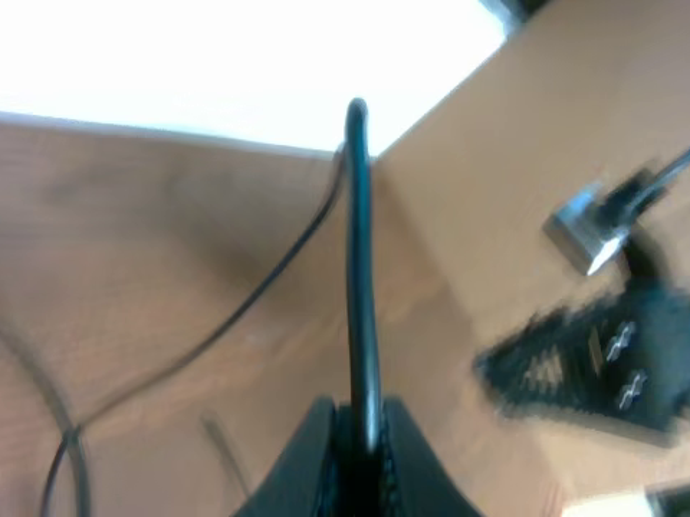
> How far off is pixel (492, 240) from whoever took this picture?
approximately 90.9 cm
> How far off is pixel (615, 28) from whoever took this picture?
approximately 74.2 cm
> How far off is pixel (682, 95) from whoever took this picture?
approximately 70.3 cm
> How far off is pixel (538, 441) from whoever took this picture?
approximately 90.3 cm
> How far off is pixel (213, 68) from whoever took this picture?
approximately 57.0 cm
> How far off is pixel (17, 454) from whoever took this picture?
approximately 35.2 cm
